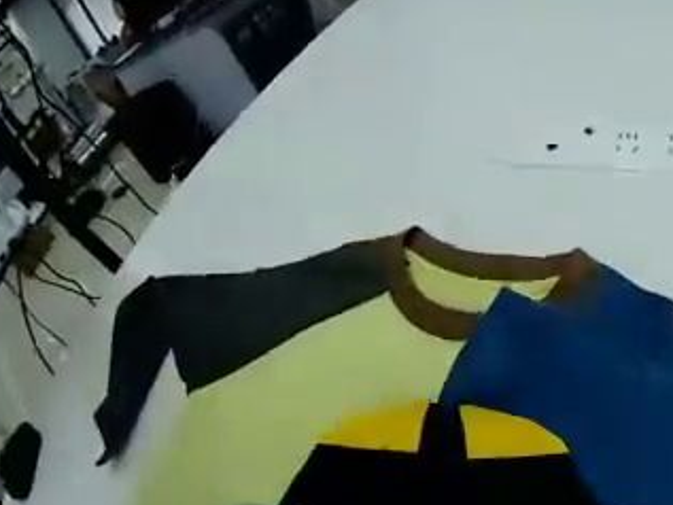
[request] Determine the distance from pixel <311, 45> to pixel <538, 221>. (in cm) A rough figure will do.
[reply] 60
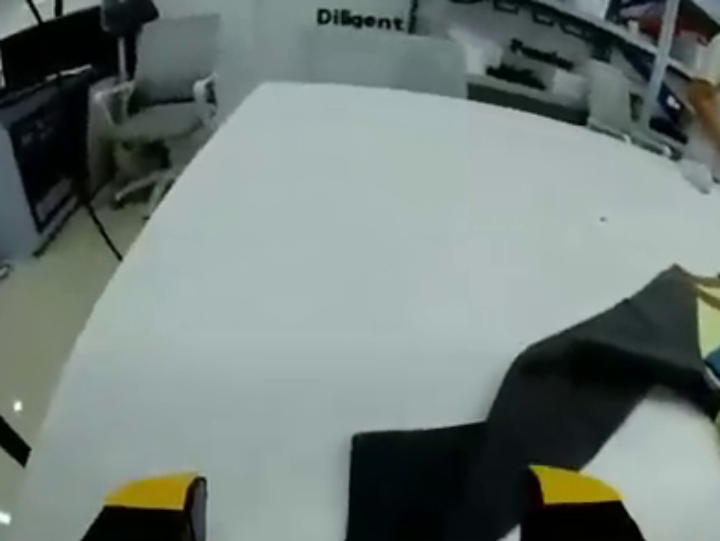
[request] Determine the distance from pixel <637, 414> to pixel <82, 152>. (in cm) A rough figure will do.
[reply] 224
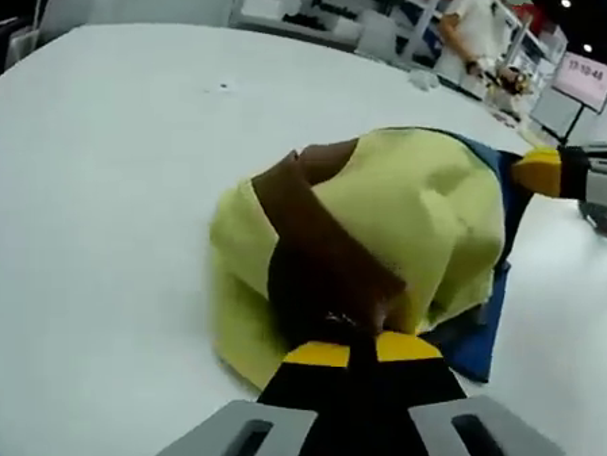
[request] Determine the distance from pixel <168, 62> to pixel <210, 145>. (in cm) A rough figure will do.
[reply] 28
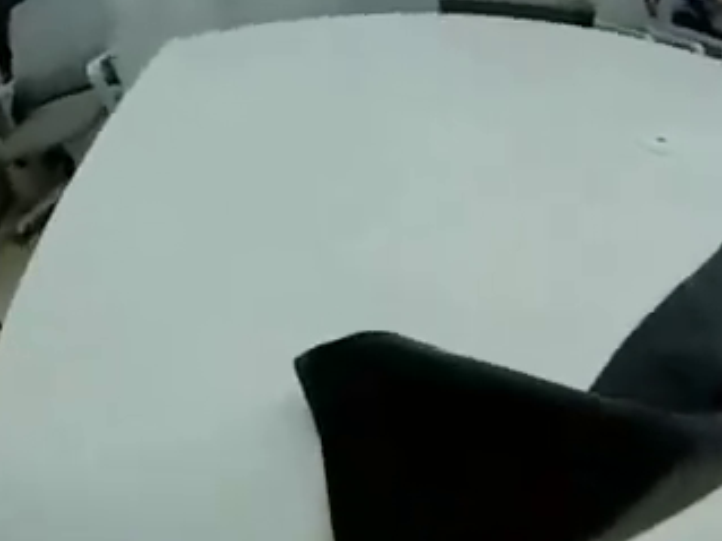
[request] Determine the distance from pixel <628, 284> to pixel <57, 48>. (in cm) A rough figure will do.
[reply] 205
